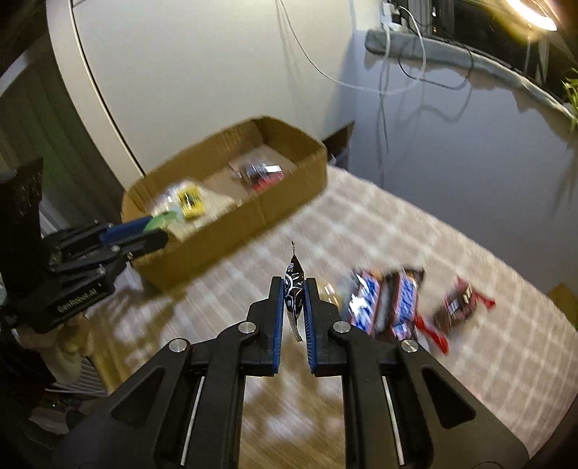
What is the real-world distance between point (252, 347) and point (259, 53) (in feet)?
1.481

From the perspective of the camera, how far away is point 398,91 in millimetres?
482

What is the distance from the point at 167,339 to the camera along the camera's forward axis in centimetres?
19.0

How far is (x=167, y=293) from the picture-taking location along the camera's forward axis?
22.6 cm

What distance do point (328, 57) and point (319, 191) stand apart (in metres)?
0.416

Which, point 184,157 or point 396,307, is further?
point 184,157

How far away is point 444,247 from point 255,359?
9.53 inches

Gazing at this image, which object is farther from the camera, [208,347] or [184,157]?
[184,157]

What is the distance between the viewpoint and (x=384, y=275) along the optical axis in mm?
189

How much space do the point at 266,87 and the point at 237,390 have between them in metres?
0.468

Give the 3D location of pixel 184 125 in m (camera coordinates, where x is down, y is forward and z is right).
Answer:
(-0.171, 0.312, -0.176)

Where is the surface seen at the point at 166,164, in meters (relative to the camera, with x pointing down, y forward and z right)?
(-0.097, 0.293, -0.188)

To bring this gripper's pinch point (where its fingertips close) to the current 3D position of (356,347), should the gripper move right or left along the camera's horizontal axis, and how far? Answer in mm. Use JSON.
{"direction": "right", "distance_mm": 21}

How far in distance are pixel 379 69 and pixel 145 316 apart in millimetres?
740

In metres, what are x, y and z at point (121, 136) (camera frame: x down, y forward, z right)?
(-0.136, 0.240, -0.252)

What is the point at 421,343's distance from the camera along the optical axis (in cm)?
15.9

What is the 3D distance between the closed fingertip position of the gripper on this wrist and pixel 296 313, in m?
0.016

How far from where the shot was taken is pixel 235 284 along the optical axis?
227 mm

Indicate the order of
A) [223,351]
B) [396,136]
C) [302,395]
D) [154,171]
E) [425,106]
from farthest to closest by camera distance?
[396,136]
[425,106]
[154,171]
[302,395]
[223,351]

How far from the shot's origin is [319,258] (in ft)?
0.760

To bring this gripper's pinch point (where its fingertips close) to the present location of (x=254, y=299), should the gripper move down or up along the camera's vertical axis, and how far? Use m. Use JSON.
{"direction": "down", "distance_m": 0.035}

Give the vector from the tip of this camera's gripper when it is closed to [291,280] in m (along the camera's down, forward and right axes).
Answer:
(-0.007, -0.006, 0.000)

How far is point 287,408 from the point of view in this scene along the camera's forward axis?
14.3 centimetres

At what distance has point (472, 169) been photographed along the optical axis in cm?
44.8

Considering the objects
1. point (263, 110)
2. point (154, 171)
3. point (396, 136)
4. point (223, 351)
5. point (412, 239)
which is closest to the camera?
point (223, 351)

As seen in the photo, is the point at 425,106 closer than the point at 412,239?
No

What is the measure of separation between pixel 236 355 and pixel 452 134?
0.659 m
